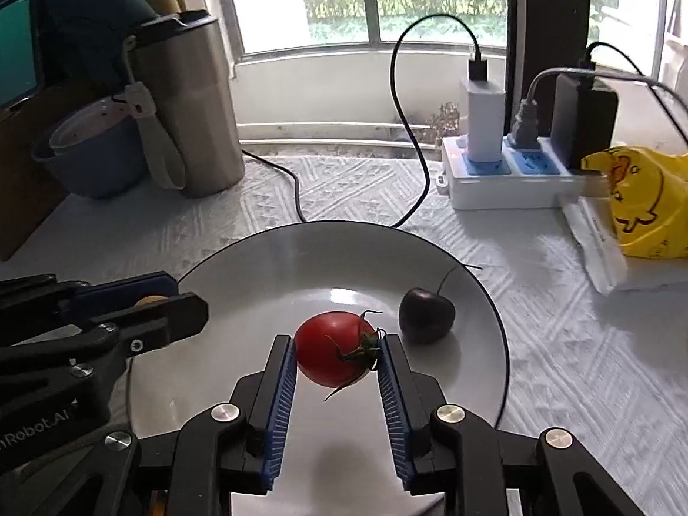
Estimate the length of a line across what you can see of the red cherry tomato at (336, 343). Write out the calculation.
Physical size ≈ 2.8 cm
Edge pixels: (336, 311), (336, 391)
Size in pixels = 391 − 311 = 80 px
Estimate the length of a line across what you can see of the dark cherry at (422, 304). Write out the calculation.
Physical size ≈ 2.6 cm
Edge pixels: (400, 303), (453, 306)
Size in pixels = √((453 − 400)² + (306 − 303)²) = 53 px
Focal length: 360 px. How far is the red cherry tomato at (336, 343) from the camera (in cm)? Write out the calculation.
Depth = focal length × physical size ÷ size in pixels = 360 × 2.8 ÷ 80 = 12.6 cm
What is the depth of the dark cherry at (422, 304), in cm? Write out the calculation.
Depth = focal length × physical size ÷ size in pixels = 360 × 2.6 ÷ 53 = 17.7 cm
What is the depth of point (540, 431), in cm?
13.3
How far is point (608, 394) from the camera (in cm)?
13.5
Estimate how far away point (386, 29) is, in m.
1.521
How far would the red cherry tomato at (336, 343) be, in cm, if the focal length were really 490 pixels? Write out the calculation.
Depth = focal length × physical size ÷ size in pixels = 490 × 2.8 ÷ 80 = 17.1 cm
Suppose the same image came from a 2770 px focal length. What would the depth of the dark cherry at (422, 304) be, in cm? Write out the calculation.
Depth = focal length × physical size ÷ size in pixels = 2770 × 2.6 ÷ 53 = 135.9 cm
